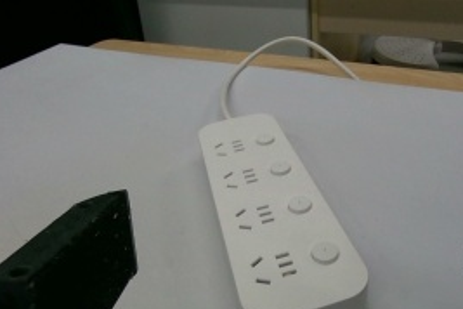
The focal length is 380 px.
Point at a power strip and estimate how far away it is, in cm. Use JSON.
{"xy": [300, 275], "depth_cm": 19.1}
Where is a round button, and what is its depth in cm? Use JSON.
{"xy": [326, 252], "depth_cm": 19.9}
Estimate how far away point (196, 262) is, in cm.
24.4
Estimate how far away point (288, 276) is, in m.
0.191
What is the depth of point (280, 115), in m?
0.398
